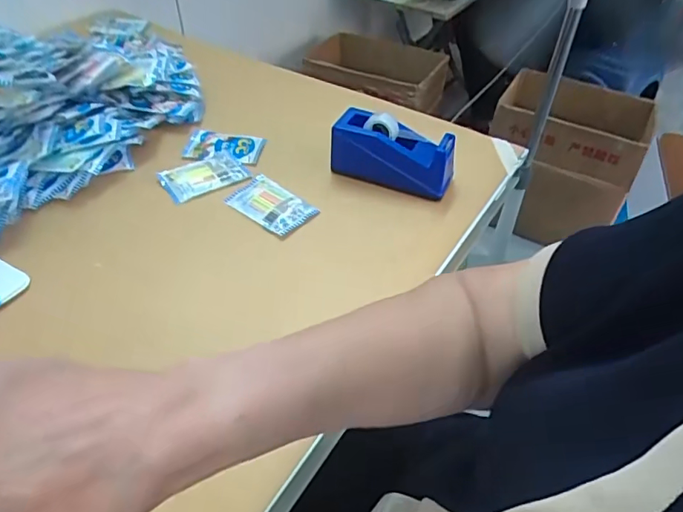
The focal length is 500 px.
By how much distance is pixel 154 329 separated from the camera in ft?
1.84

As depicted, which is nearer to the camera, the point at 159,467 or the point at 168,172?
the point at 159,467

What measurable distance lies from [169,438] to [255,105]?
0.90m

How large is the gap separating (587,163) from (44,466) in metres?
1.36

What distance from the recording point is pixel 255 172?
0.66 meters

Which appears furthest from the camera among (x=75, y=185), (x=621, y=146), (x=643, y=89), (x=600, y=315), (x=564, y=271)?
(x=643, y=89)

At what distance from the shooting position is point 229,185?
627 mm

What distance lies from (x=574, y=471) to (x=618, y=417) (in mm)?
31

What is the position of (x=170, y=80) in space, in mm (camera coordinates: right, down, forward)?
(-253, -259, 738)

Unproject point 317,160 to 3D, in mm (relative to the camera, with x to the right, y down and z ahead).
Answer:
(-32, -126, 661)

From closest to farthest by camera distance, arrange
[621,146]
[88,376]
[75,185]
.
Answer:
[88,376] < [75,185] < [621,146]

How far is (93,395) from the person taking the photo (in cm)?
19.9

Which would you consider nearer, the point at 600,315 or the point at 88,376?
the point at 88,376

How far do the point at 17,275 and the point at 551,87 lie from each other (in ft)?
3.05

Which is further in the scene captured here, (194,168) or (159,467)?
(194,168)

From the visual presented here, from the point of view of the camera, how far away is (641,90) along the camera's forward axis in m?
1.54

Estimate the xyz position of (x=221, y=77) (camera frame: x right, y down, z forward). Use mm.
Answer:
(-232, -345, 965)

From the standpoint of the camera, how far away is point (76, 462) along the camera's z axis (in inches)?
6.94

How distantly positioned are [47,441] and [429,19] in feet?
5.29

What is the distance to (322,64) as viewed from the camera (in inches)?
57.91

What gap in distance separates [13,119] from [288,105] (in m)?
0.51

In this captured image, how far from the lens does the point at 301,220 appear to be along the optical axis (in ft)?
1.92

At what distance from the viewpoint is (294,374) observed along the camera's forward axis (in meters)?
0.24
